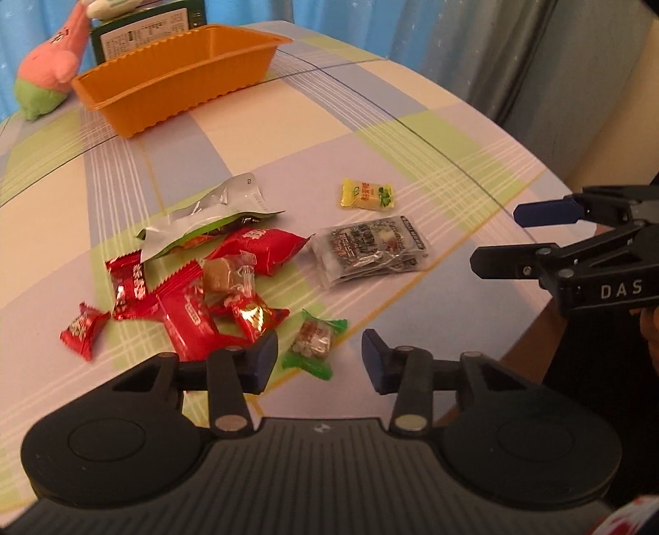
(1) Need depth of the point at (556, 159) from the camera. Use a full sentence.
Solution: The estimated depth of the point at (556, 159) from the camera is 91.9 cm.
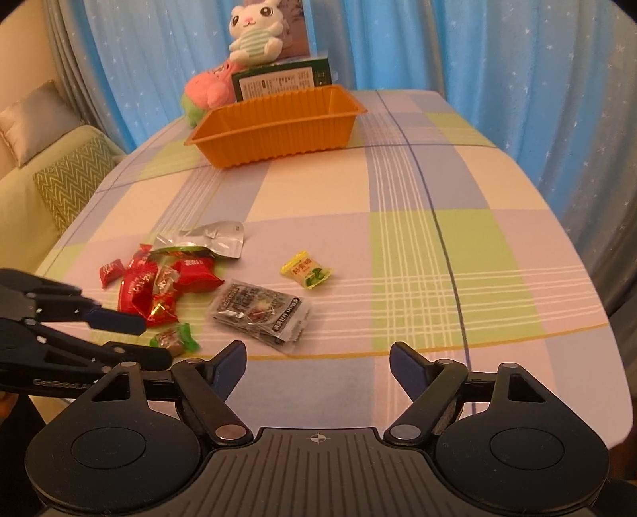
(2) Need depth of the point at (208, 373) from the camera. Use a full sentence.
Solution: The estimated depth of the point at (208, 373) from the camera is 9.1 cm.
